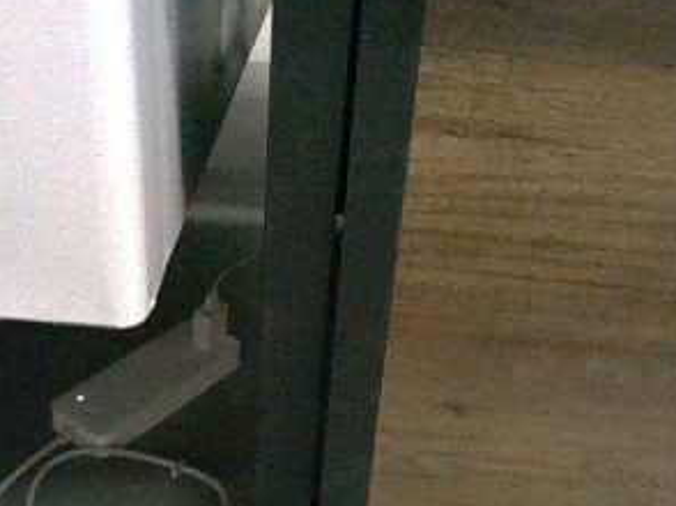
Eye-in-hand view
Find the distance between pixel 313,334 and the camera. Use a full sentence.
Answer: Measured from the camera, pixel 313,334 is 0.533 m away.
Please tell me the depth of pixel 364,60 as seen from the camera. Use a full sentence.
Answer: The z-distance from the camera to pixel 364,60 is 0.451 m.
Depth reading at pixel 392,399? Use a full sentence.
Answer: The estimated depth of pixel 392,399 from the camera is 0.553 m.
